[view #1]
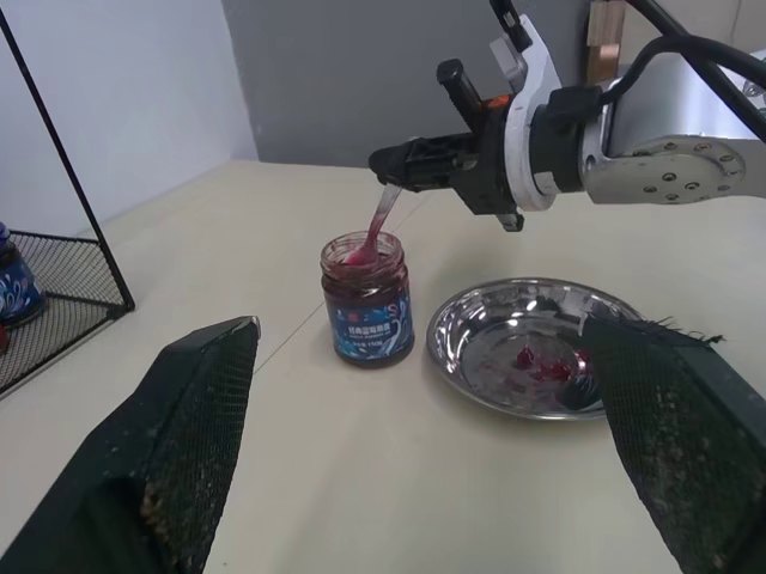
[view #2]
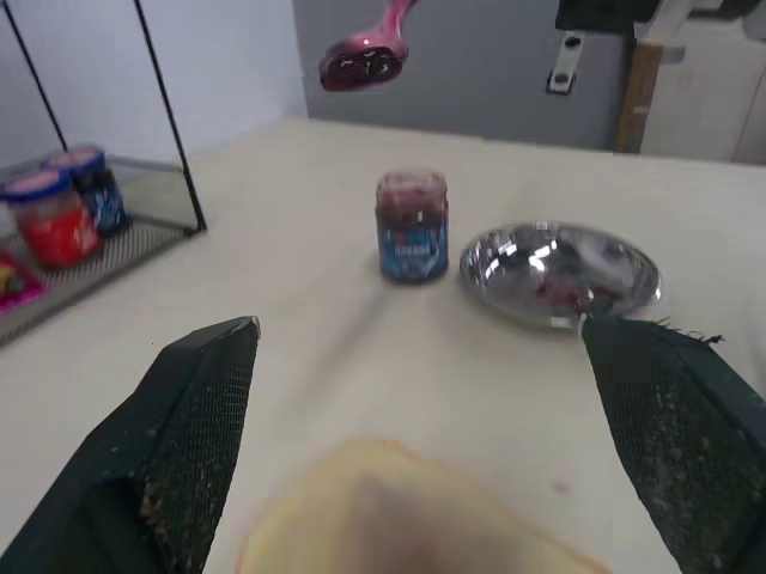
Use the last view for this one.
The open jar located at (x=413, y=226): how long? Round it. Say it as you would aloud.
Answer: Nine centimetres
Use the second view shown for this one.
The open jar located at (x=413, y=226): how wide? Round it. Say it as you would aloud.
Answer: Five centimetres
